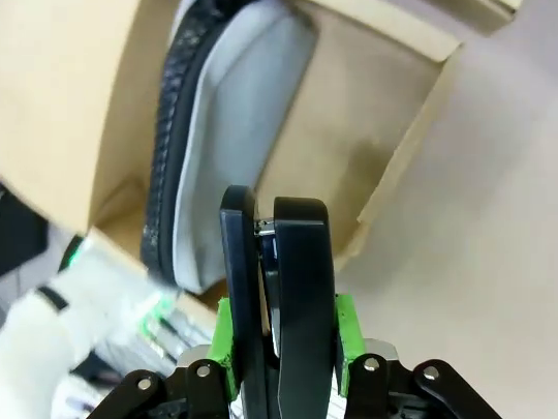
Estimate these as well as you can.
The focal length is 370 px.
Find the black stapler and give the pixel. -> [291, 272]
